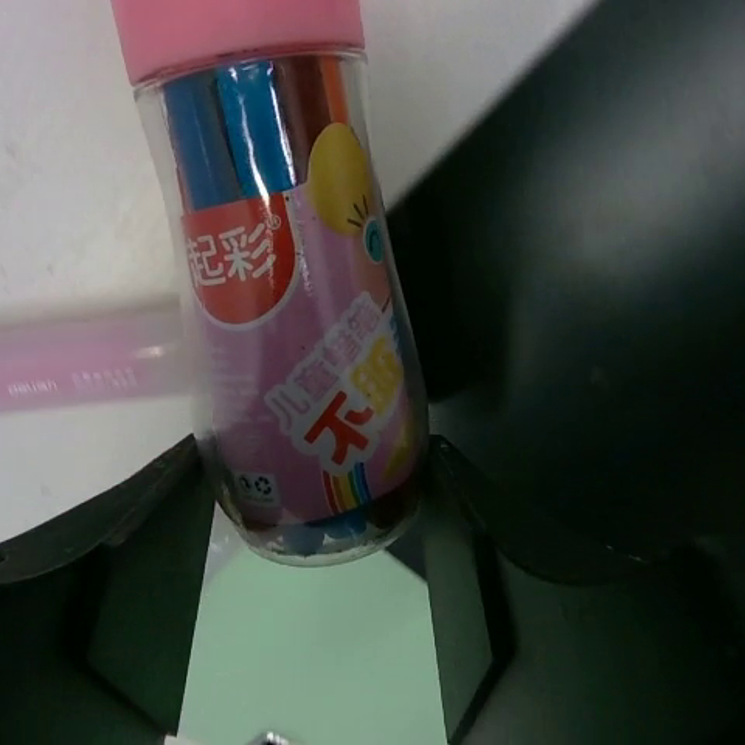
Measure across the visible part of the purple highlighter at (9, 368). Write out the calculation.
Physical size ≈ 2.3 cm
Opposite edges: (5, 330), (14, 410)
Size in pixels = √((14 − 5)² + (410 − 330)²) = 81 px
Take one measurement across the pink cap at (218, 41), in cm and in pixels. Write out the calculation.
Physical size ≈ 4.3 cm
Opposite edges: (121, 41), (362, 41)
Size in pixels = 362 − 121 = 241 px
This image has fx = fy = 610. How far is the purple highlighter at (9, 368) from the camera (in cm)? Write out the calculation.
Distance from the camera = focal length × physical size ÷ size in pixels = 610 × 2.3 ÷ 81 = 17.3 cm
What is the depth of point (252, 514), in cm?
12.4
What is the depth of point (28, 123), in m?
0.138
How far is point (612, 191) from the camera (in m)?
0.135
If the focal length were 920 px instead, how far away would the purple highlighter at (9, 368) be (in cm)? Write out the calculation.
Distance from the camera = focal length × physical size ÷ size in pixels = 920 × 2.3 ÷ 81 = 26.1 cm
